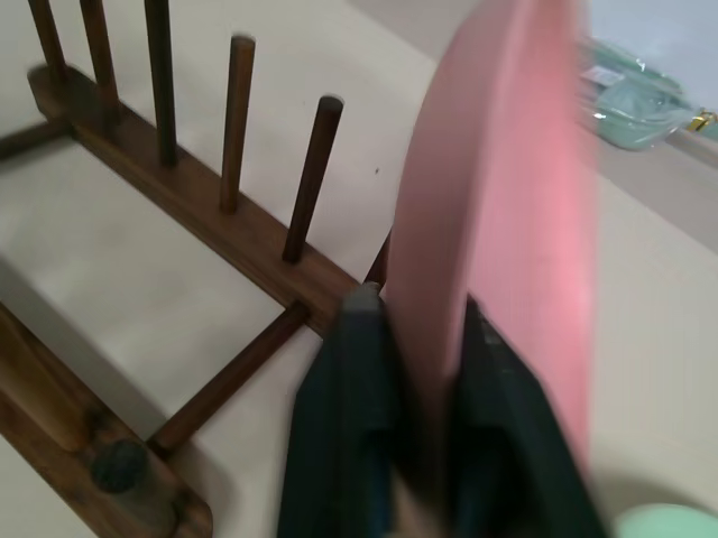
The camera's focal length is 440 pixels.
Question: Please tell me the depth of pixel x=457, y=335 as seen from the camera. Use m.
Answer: approx. 0.064 meters

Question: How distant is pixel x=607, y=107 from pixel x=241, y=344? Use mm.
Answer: approx. 395 millimeters

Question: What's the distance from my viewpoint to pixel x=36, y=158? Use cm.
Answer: approx. 22.0 centimeters

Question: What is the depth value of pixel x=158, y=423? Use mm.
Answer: approx. 161 millimeters

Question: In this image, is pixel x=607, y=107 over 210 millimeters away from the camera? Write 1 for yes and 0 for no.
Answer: 1

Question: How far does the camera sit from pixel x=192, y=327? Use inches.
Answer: approx. 7.5 inches

